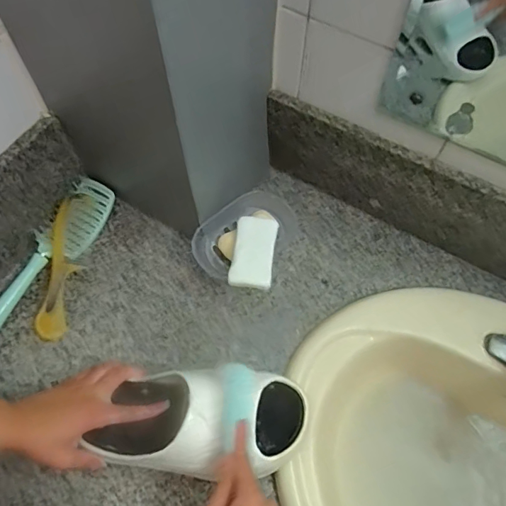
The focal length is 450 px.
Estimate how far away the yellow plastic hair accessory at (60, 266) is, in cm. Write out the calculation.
Opposite edges: (70, 198), (44, 341)
Real size across the view: about 20.9 cm
Size in pixels = sqrt((70 - 44)^2 + (341 - 198)^2) = 145 px
Depth = focal length * real size / size in pixels = 450 * 20.9 / 145 = 64.9 cm
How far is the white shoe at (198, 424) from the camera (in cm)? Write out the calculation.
Opposite edges: (84, 434), (295, 448)
Real size across the view: about 24.2 cm
Size in pixels = sqrt((295 - 84)^2 + (448 - 434)^2) = 211 px
Depth = focal length * real size / size in pixels = 450 * 24.2 / 211 = 51.6 cm
